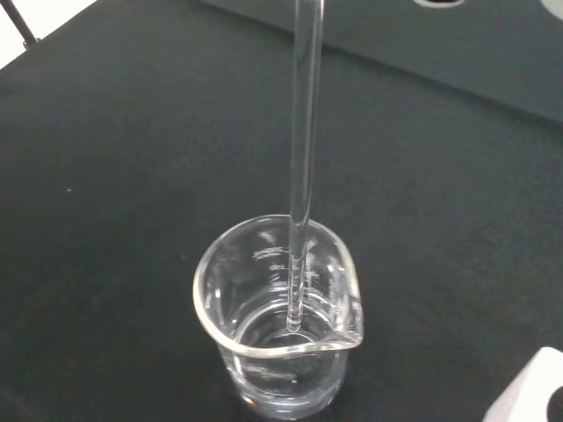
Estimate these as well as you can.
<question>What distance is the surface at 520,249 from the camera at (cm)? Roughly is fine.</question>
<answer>About 34 centimetres.</answer>
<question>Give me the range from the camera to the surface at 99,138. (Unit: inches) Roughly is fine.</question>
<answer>About 17 inches.</answer>
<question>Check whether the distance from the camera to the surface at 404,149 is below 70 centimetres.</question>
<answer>Yep.</answer>
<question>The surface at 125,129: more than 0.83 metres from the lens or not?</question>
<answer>Nope.</answer>
